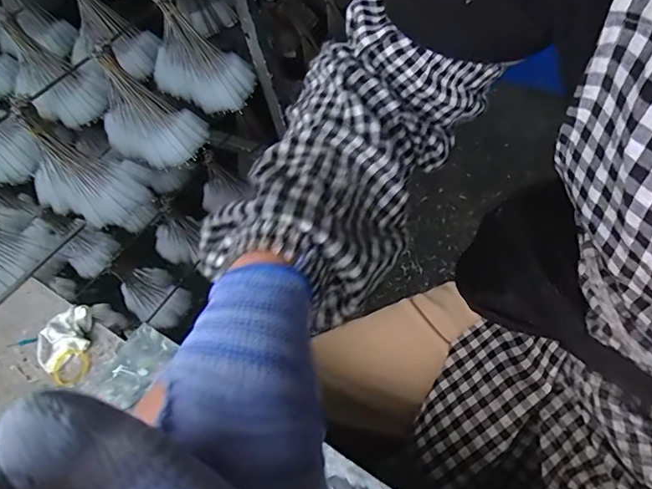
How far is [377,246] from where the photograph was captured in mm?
272

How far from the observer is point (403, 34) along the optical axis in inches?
11.81

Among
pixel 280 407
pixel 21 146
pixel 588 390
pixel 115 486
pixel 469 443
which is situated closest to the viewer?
pixel 115 486

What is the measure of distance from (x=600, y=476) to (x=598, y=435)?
33mm

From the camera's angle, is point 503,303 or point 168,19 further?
point 168,19

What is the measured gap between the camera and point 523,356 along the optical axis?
434mm

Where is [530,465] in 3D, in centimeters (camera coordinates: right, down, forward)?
(20.1, 21.6, 45.6)

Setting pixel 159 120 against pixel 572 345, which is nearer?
pixel 572 345

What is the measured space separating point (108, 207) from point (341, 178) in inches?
21.48

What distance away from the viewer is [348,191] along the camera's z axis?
0.273 metres

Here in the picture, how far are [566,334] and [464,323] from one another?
0.350 ft

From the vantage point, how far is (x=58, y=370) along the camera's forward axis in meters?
0.428

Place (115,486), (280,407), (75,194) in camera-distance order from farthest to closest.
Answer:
1. (75,194)
2. (280,407)
3. (115,486)

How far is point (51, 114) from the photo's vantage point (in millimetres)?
846

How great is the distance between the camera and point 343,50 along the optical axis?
32.6 centimetres

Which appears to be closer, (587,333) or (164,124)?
(587,333)

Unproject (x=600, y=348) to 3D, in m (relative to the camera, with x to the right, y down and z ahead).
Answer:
(0.222, 0.084, 0.368)

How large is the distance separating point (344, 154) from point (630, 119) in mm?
155

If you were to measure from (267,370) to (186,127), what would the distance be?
25.50 inches

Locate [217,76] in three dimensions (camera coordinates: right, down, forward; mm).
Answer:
(-184, -288, 802)

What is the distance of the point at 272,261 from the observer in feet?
0.726

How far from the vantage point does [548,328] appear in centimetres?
40.4

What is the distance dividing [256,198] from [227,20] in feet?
2.567
